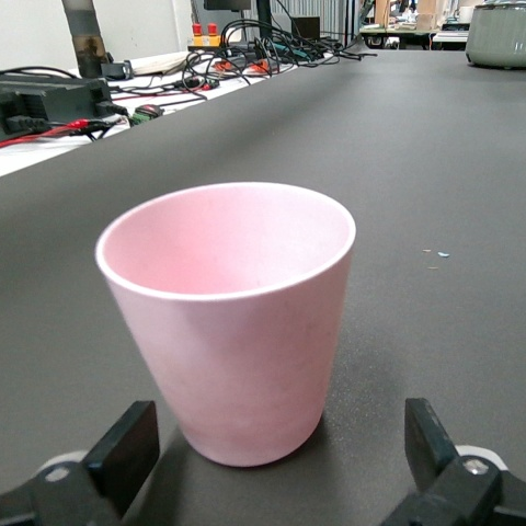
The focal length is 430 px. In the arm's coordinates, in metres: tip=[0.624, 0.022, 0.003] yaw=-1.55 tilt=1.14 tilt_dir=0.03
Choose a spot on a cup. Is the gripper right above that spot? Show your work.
Cup: pixel (225, 274)
Where the gripper would land: (283, 428)
Error right in the picture ≈ -0.020 m
Error up in the picture ≈ 0.032 m
Picture right, in the arm's axes = (cos(yaw), sin(yaw)) = (cos(-1.55), sin(-1.55)) = (0.021, -1.000)
Picture up, in the arm's axes = (-sin(yaw), cos(yaw)) = (1.000, 0.021)
Move = error right · picture right + error up · picture up = -0.020 · (0.021, -1.000) + 0.032 · (1.000, 0.021) = (0.032, 0.021) m
Target = tip + move = (0.624, 0.022) + (0.032, 0.021) = (0.656, 0.043) m
Distance to move = √(0.032² + 0.021²) = 0.038 m
Lined up (within 0.02 m)? 0.038 ≥ 0.02, so no
